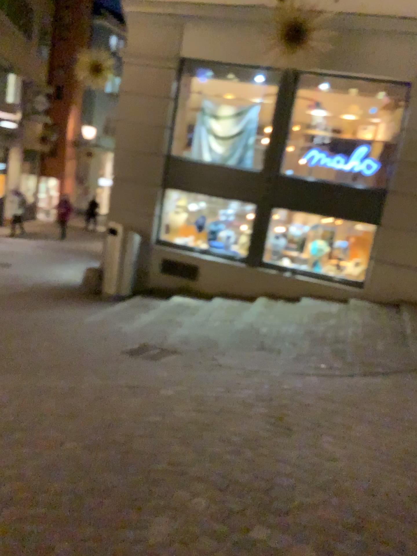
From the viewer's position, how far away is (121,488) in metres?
2.24

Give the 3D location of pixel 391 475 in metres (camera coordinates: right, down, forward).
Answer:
(0.99, 1.10, 2.53)

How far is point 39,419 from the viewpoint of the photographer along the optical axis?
289 cm

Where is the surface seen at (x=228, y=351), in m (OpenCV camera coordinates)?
(0.20, 0.79, 4.66)

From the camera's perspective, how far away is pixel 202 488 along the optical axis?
7.52 feet

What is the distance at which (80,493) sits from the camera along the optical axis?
218 centimetres

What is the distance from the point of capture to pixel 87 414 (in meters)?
3.00

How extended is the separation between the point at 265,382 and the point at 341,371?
0.79m

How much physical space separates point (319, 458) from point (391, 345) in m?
2.70

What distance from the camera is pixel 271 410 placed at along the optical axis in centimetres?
329

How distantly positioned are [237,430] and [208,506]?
809mm

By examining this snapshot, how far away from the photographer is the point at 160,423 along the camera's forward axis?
296 centimetres

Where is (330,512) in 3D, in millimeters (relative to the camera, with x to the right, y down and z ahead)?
(563, 1107, 2164)

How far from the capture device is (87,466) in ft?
7.85

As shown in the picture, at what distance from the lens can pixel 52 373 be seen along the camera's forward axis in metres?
3.69

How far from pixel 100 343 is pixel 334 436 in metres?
2.54
